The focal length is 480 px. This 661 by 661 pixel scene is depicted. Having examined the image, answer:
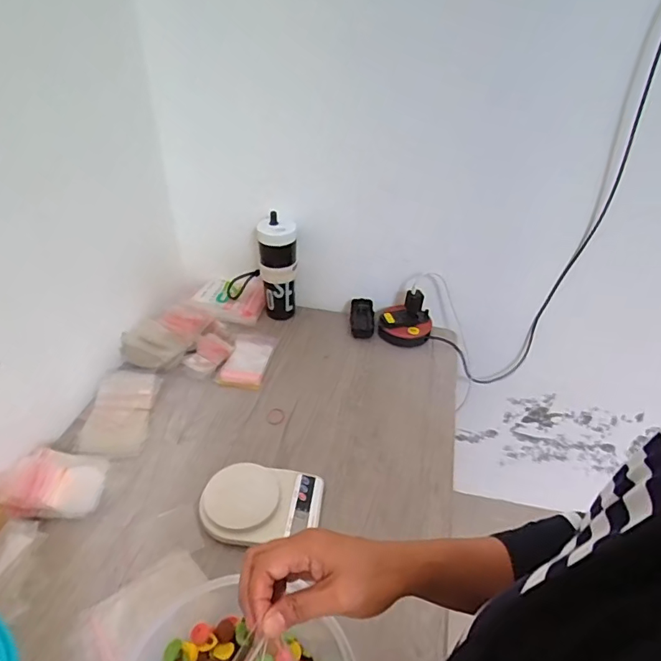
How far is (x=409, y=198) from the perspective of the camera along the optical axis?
0.856 m

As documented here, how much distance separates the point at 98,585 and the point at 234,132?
0.763 metres

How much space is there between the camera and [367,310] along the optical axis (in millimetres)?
1135

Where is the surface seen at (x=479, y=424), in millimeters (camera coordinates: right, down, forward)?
(410, 258, 1333)

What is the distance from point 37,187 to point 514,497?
1.512m

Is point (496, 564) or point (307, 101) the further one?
point (307, 101)

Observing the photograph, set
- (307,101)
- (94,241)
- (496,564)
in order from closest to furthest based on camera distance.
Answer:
(496,564), (307,101), (94,241)

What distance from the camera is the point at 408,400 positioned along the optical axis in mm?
983

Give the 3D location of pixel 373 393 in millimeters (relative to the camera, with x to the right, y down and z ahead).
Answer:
(88, 127, 984)

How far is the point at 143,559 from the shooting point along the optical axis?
27.33 inches

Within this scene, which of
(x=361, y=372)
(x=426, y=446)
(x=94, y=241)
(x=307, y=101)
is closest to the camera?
(x=307, y=101)

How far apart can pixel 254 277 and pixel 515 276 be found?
0.585m

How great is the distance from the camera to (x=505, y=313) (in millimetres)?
1116

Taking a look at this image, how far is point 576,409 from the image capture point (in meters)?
1.235

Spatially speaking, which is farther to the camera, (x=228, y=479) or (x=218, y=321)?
(x=218, y=321)

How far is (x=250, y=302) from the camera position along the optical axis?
115.6cm

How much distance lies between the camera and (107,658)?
1.948 ft

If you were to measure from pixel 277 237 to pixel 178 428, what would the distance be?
43.0 cm

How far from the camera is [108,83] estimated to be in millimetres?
897

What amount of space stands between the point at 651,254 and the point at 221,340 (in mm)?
913

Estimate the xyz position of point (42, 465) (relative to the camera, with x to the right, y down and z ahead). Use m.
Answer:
(-0.442, 0.208, 0.745)

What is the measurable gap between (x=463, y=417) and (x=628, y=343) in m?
0.440

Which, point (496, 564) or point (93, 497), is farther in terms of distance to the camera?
point (93, 497)
